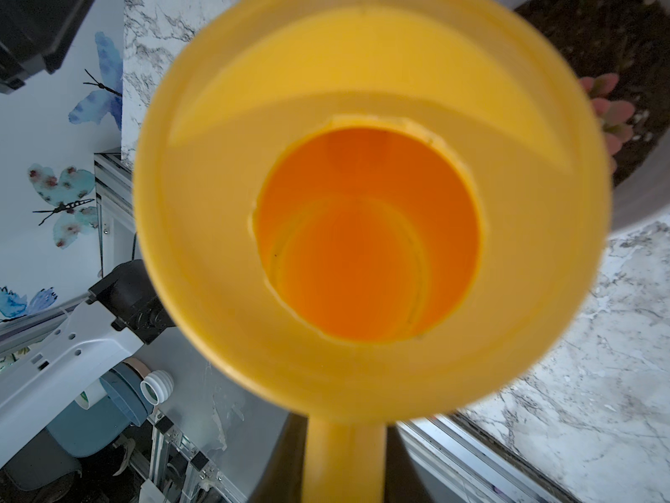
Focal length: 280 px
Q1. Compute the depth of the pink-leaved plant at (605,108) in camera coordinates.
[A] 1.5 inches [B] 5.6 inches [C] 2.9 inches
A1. B

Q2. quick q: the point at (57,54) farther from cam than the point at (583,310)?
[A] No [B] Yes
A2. A

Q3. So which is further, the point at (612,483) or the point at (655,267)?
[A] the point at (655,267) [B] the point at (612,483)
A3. B

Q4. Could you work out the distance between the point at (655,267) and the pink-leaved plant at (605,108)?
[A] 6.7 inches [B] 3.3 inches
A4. A

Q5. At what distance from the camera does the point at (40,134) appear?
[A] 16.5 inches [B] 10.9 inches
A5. A

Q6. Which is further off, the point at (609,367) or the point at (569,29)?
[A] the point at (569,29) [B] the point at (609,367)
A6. B

